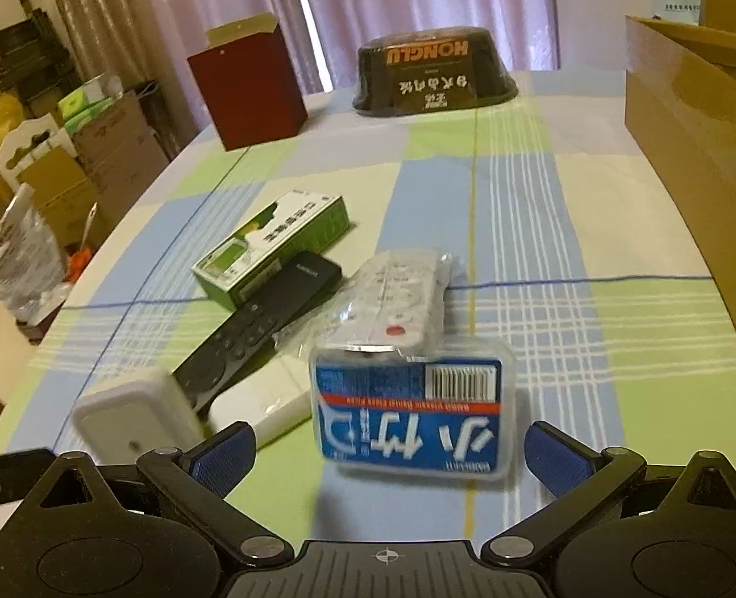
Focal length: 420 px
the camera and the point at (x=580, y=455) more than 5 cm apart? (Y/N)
Y
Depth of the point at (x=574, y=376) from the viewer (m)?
Close to 0.195 m.
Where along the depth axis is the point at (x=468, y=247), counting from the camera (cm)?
Approximately 28.2 cm.
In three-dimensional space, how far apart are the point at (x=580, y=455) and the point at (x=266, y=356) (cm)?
I get 19.8 cm.
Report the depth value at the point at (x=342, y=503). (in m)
0.177 m from the camera.
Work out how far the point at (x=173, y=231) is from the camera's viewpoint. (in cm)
It's roughly 40.5 cm from the lens.
